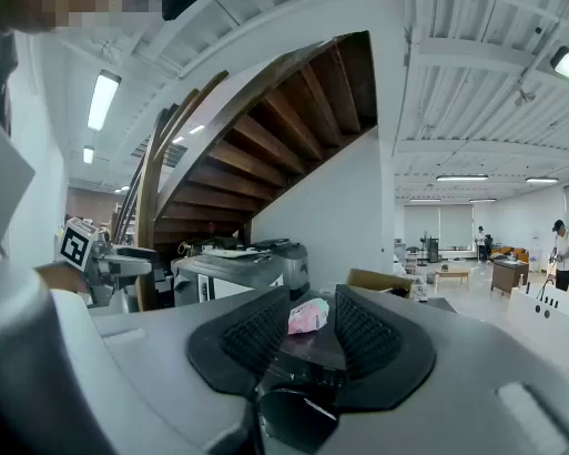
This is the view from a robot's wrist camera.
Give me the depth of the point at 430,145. 173 cm
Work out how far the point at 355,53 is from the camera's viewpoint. 74 cm
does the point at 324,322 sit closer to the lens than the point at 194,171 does Yes
